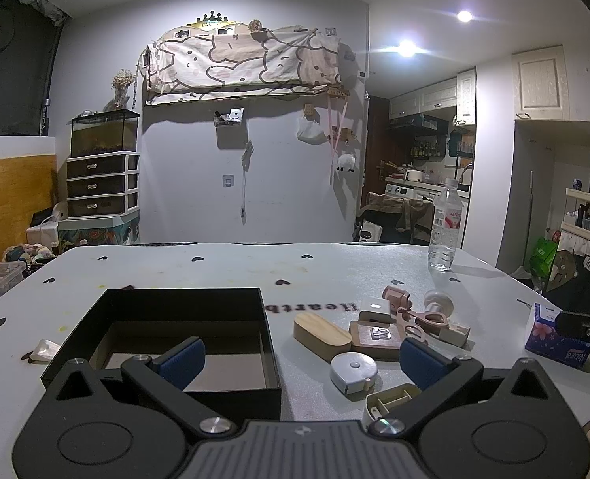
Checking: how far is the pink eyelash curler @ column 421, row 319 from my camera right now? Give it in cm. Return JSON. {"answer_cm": 38.4}
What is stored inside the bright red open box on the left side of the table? The open box on the left is black rather than red, and it looks empty.
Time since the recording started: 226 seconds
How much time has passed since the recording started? 226 seconds have passed since the recording started.
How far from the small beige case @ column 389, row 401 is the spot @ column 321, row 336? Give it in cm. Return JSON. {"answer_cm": 11.7}
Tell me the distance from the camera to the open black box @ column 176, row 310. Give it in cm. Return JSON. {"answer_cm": 31.0}
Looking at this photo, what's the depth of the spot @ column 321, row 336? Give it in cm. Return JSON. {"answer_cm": 32.9}
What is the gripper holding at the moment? The gripper is not holding anything.
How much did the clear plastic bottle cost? The photo can't show that.
